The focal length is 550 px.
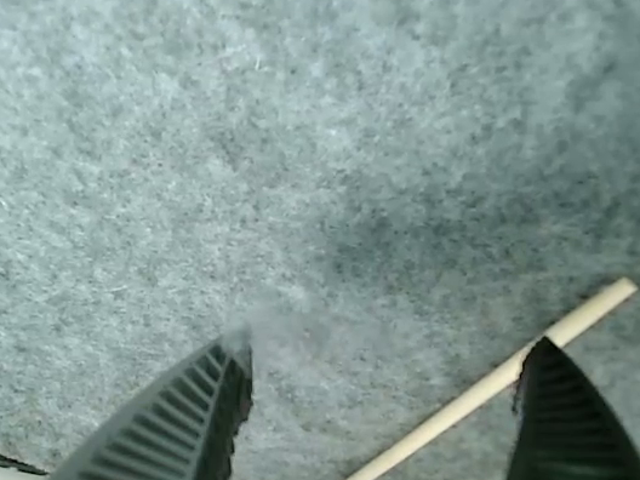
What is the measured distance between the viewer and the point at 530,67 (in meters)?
0.112

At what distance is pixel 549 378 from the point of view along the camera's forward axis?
99 mm

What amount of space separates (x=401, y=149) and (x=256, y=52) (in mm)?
38

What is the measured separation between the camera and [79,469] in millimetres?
83

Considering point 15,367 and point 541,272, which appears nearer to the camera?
point 541,272

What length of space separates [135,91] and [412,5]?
61mm

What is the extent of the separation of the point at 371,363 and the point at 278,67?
92 millimetres

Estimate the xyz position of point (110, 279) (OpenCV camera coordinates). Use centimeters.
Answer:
(-5.9, 1.1, 15.3)

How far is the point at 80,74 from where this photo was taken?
0.388 feet

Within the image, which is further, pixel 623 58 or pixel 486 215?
pixel 486 215

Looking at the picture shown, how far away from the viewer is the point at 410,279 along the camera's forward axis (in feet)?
0.477

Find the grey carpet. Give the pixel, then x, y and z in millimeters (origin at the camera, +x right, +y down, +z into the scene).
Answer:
(268, 123), at (-12, -26, 122)

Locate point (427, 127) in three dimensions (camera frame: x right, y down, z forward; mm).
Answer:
(23, -24, 121)

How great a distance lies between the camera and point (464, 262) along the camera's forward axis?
14.1 cm

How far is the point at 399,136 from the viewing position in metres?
0.122

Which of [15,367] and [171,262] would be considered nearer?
[171,262]

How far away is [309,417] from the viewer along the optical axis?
0.183m

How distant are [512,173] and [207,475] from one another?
0.294 ft
